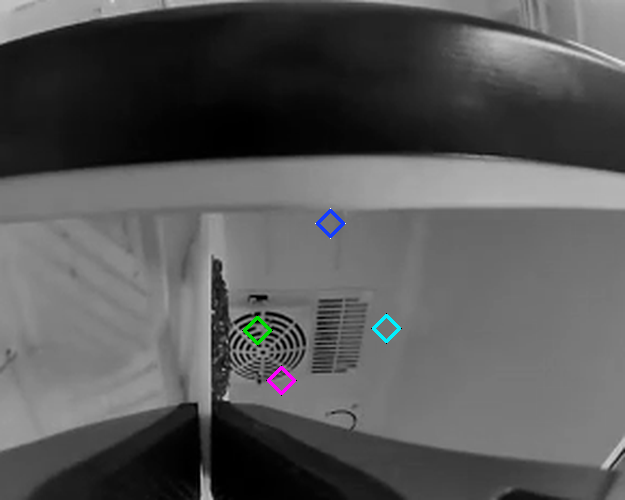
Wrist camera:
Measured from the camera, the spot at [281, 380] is 11.9 inches away.
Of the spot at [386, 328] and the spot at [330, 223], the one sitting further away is the spot at [386, 328].
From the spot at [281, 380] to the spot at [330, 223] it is 6.1 inches.
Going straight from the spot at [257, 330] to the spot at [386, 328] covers 4.8 inches.
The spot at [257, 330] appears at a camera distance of 10.8 inches.
